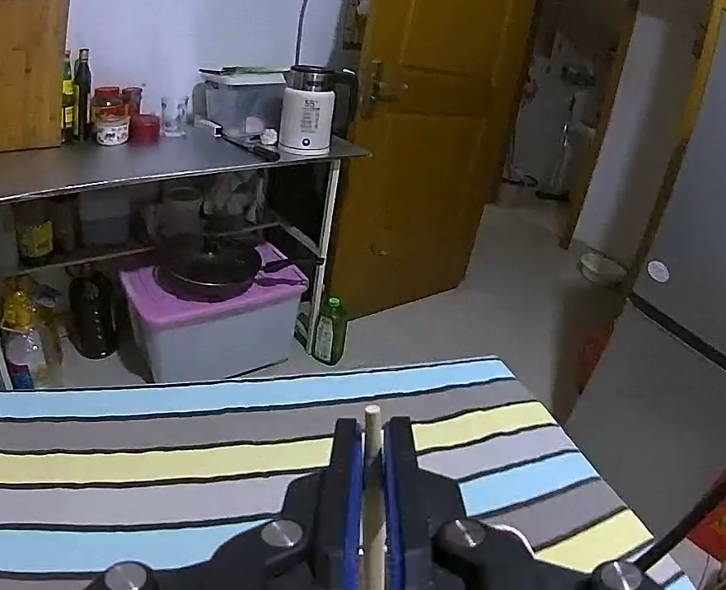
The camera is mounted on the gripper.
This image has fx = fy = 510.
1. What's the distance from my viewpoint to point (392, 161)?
66.5 in
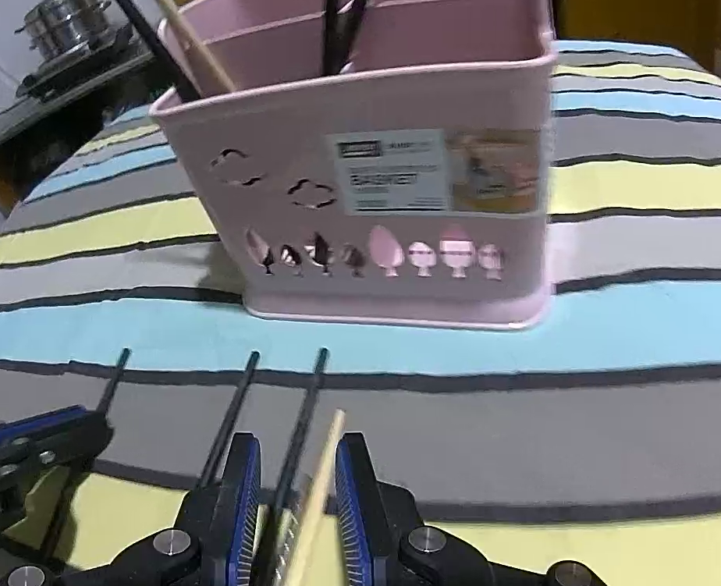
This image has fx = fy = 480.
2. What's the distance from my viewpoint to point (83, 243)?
12.7 in
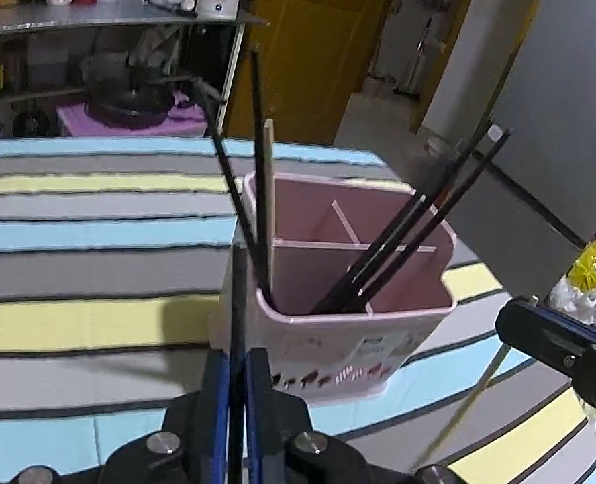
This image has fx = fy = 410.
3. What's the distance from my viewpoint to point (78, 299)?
11.7 in
